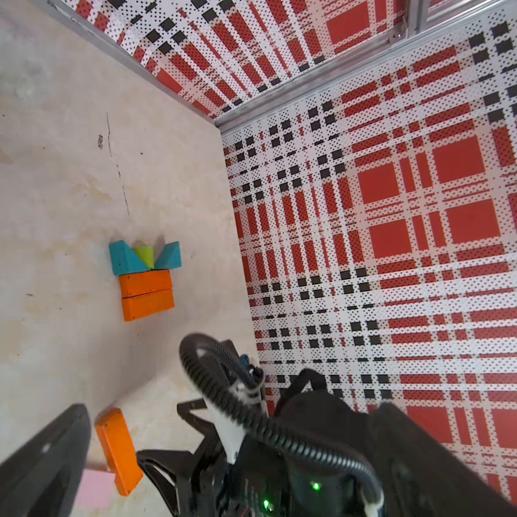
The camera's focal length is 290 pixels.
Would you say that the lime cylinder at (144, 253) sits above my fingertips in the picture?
yes
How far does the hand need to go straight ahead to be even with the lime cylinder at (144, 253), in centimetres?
approximately 31.7 centimetres
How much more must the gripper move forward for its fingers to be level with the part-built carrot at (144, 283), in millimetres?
approximately 289 millimetres
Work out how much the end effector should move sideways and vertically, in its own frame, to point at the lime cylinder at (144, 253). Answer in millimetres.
left by 123 millimetres, down by 100 millimetres
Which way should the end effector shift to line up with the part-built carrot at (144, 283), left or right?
left
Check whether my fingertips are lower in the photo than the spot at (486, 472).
no
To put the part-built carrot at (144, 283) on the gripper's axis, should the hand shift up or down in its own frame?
down
